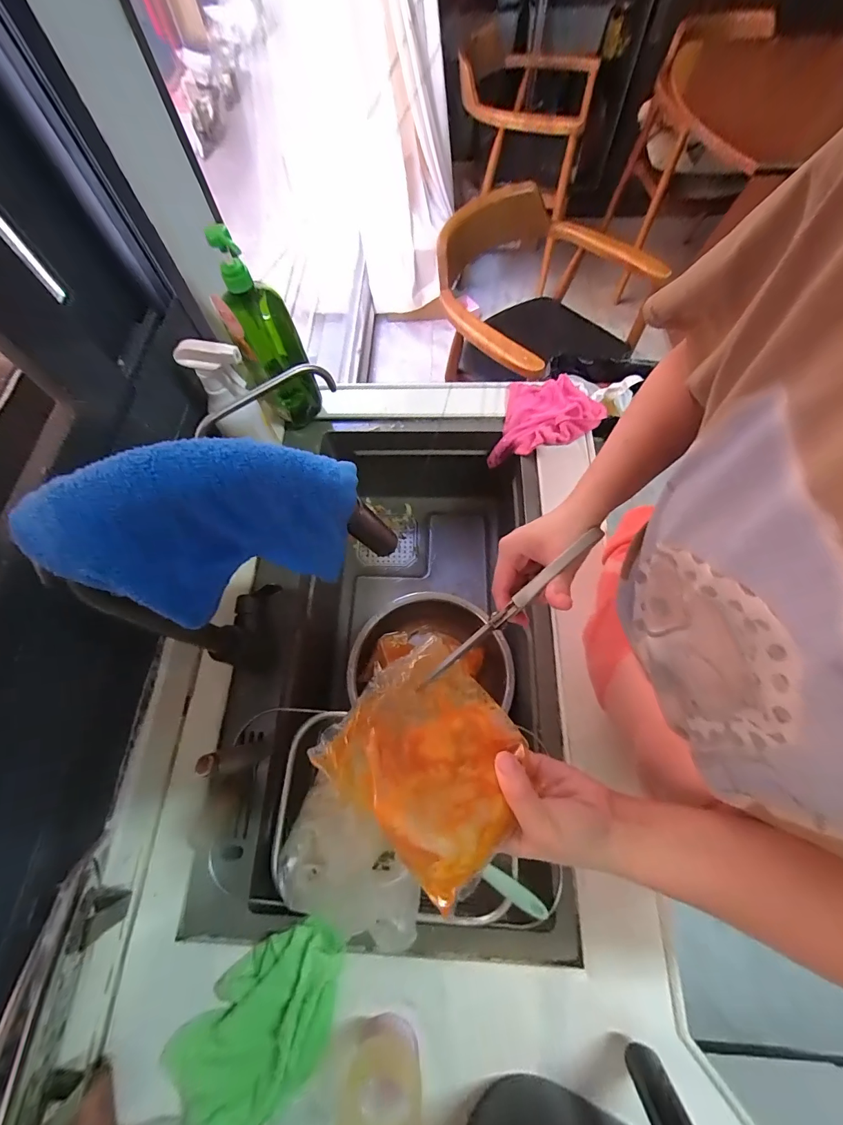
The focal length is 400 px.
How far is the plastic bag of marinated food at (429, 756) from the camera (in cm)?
30.2
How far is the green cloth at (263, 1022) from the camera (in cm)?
40.0
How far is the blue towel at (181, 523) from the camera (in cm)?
26.7
